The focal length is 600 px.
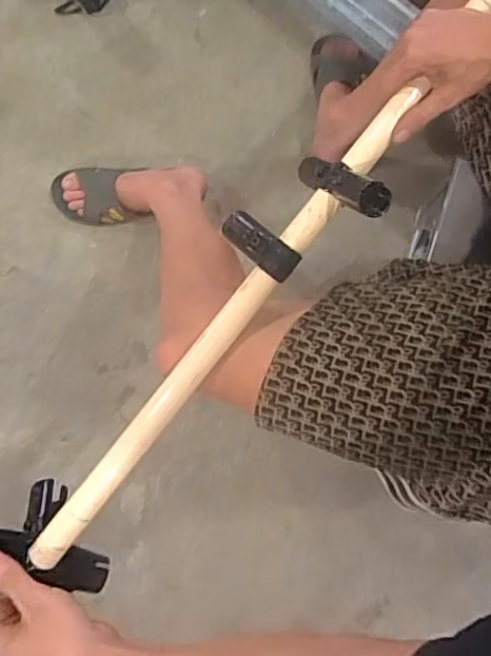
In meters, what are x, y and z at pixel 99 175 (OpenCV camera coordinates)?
(-0.239, -0.257, 0.991)

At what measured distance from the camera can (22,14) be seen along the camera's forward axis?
1078 millimetres

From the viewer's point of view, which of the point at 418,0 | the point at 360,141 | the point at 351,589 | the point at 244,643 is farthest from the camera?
the point at 351,589

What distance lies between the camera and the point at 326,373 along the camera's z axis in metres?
0.54

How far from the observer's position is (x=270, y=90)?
1024 mm

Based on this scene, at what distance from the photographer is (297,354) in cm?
55.8

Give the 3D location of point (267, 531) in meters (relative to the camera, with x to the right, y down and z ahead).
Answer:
(0.039, 0.298, 1.015)

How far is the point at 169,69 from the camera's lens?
3.376 feet

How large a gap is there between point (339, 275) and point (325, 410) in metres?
0.48

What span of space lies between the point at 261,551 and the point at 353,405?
549 millimetres

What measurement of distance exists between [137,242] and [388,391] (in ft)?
2.05

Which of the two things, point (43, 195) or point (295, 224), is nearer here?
point (295, 224)

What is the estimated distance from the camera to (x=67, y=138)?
1.02 meters

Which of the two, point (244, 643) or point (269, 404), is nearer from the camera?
point (244, 643)

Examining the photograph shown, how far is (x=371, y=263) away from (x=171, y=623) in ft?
2.00

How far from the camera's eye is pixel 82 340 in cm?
103.5

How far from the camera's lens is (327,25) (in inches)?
39.19

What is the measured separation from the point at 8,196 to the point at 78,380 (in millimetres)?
336

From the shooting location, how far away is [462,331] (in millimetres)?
514

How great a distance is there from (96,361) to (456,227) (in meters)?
0.63

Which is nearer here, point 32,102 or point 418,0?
point 418,0

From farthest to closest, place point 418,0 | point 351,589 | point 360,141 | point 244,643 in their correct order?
point 351,589 > point 418,0 > point 360,141 > point 244,643

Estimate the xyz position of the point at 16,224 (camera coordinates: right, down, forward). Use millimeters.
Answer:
(-386, -185, 1050)
